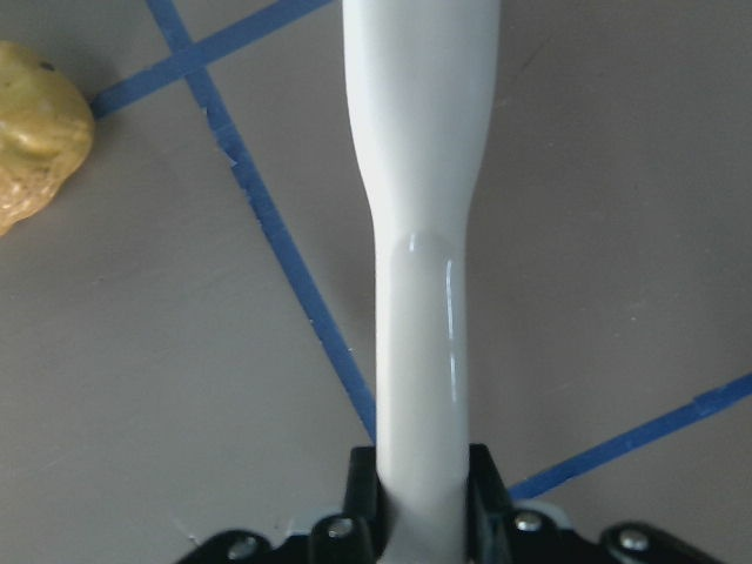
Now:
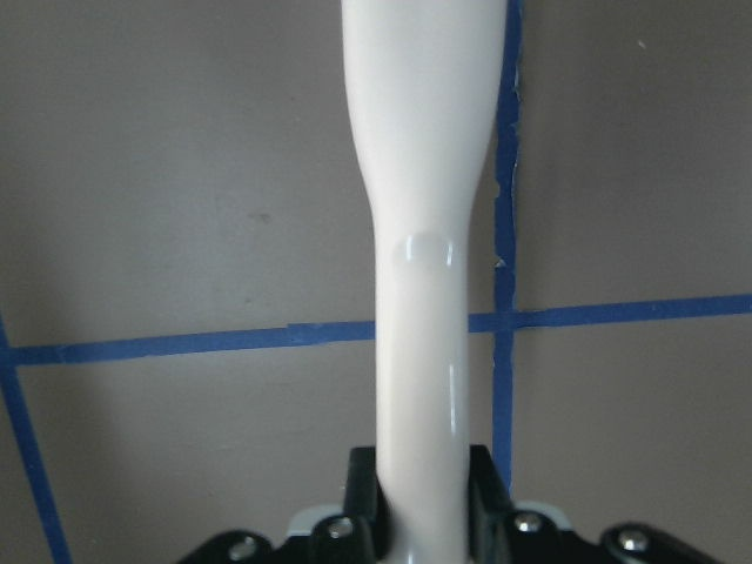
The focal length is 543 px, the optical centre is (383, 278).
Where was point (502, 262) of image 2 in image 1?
out of view
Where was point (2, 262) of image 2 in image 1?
hidden
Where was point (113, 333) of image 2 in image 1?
[539, 465]
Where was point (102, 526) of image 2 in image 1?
out of view
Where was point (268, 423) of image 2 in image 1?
[711, 502]
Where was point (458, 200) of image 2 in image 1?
moved
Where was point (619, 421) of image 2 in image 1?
out of view
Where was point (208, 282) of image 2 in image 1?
[618, 381]
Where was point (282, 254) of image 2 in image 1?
[680, 327]
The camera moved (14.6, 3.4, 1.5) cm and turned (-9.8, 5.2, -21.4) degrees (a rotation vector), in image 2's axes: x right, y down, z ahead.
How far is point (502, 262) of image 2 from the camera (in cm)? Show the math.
Same point in image 1: out of view, so can't triangulate
Depth by eye: about 24.5 cm
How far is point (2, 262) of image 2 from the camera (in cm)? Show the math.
Same point in image 1: hidden, so can't triangulate
Depth by eye: about 24.1 cm
